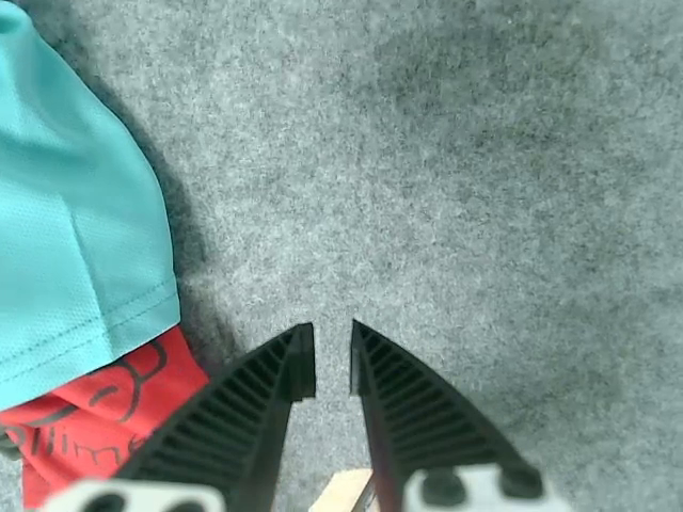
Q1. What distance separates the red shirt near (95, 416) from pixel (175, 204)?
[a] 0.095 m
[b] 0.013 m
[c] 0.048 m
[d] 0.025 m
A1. a

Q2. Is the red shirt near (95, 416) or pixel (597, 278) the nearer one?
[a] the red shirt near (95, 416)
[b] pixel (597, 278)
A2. a

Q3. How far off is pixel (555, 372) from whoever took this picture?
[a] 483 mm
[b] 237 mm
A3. b

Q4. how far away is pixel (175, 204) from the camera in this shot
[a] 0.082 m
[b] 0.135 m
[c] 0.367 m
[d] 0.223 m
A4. d

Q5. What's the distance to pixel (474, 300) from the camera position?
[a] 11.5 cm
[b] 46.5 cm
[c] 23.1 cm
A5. c

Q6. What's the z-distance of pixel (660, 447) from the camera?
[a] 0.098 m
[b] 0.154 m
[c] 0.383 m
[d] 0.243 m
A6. d

